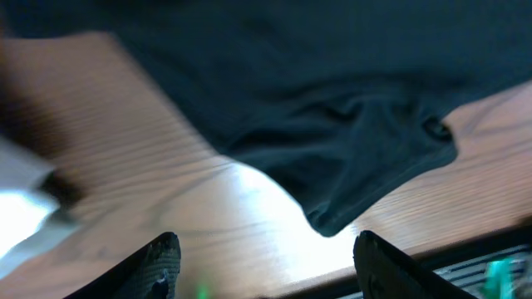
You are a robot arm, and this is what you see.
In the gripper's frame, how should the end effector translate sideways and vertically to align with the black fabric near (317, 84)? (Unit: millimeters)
right: 37 mm, up: 27 mm
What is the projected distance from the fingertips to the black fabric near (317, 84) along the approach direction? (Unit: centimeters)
about 13.3 cm
